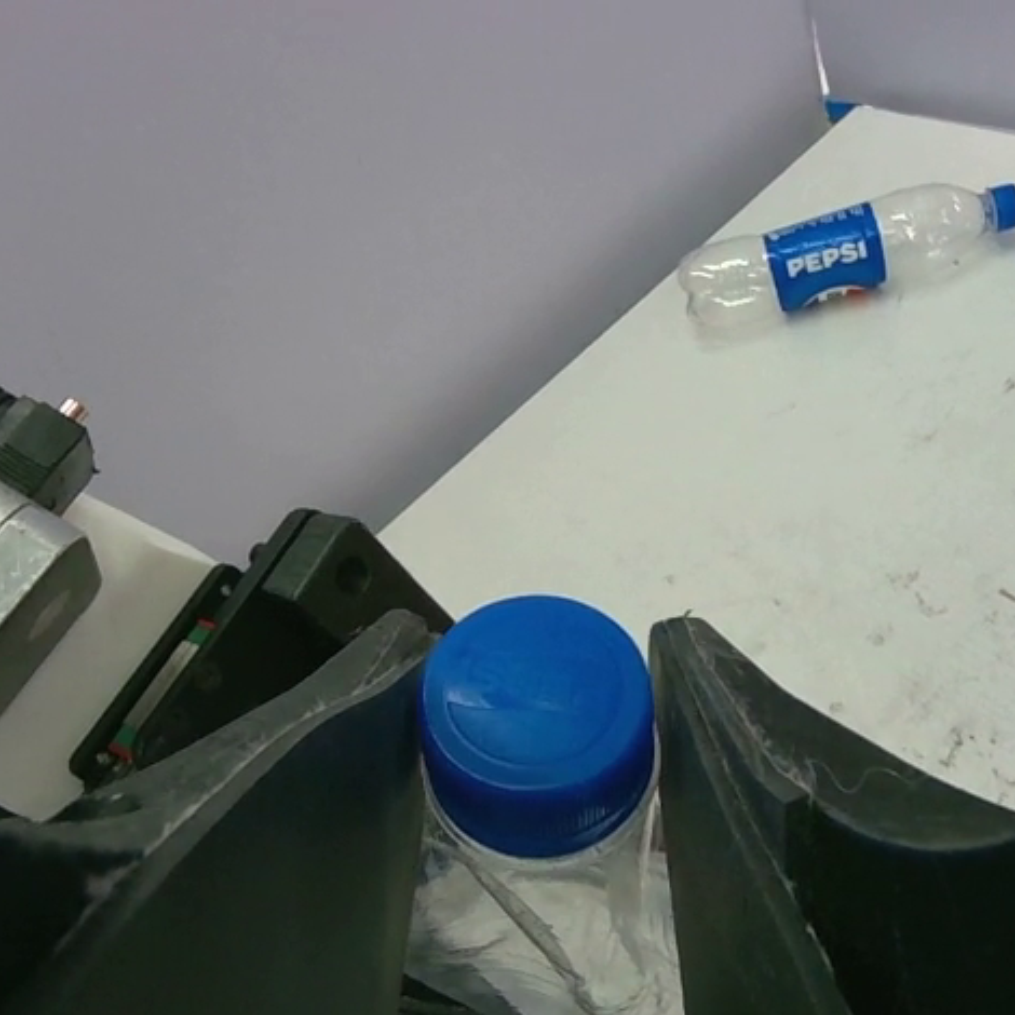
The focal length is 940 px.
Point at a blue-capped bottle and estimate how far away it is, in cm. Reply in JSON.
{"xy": [558, 765], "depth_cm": 11.0}
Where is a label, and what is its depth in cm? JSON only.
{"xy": [826, 253], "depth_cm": 64.6}
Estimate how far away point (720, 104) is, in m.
0.79
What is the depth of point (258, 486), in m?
0.69
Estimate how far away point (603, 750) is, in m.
0.11
